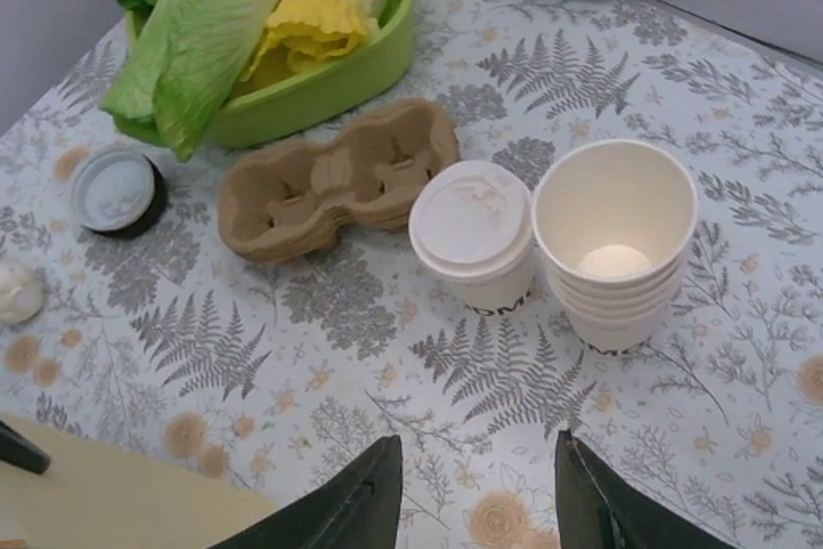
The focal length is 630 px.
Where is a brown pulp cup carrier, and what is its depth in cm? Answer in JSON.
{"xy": [286, 198], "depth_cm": 57.9}
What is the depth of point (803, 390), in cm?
46.1
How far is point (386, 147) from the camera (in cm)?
55.2
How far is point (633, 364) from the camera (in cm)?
49.1
